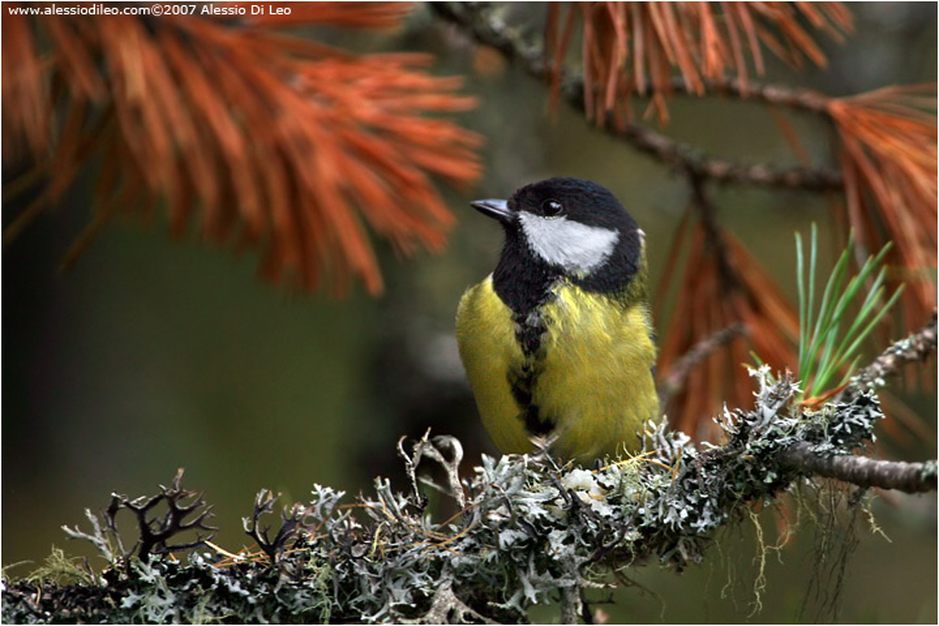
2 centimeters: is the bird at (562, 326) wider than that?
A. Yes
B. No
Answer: A. Yes
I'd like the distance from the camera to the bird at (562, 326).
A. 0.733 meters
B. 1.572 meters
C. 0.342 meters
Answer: C. 0.342 meters
